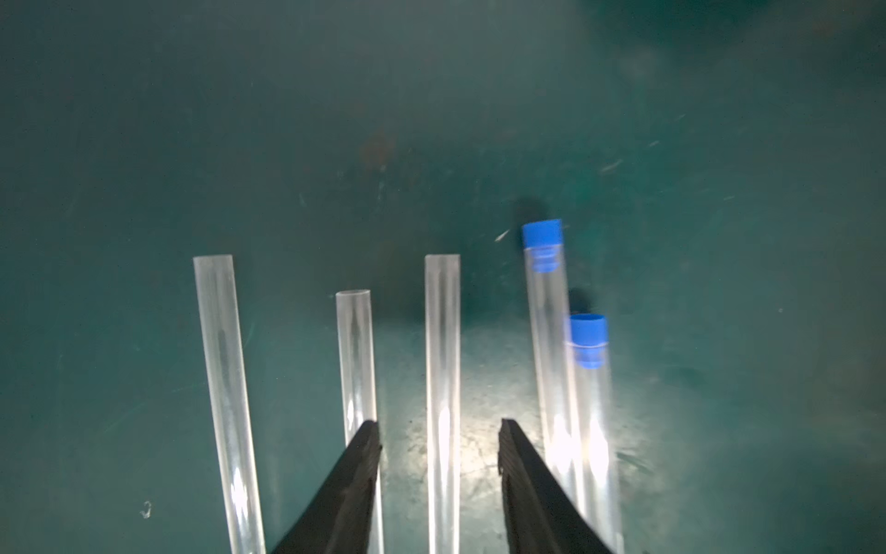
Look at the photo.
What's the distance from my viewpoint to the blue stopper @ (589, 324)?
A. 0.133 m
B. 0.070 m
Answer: A
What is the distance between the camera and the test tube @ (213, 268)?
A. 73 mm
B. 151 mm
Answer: B
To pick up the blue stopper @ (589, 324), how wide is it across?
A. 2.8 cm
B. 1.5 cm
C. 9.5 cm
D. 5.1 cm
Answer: B
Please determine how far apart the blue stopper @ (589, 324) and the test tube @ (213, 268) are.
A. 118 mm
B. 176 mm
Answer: B
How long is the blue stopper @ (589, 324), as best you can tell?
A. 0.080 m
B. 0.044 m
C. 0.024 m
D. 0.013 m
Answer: C
